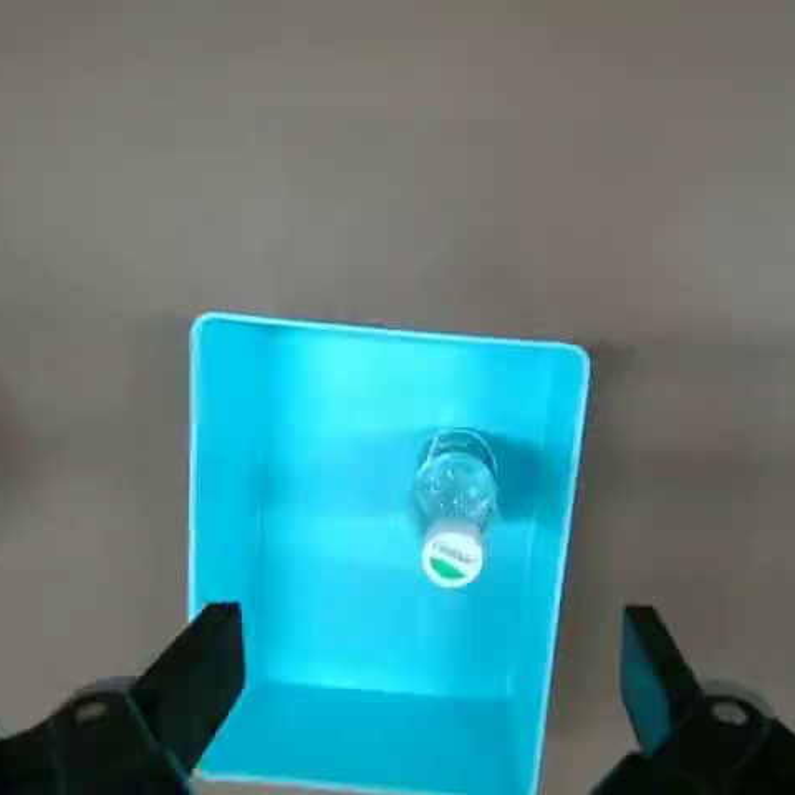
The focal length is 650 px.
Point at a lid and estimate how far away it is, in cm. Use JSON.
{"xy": [454, 555], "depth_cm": 32.2}
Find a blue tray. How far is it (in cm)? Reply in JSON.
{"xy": [395, 683], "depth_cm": 53.1}
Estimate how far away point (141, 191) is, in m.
0.458
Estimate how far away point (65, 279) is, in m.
0.470
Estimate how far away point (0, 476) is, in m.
0.499
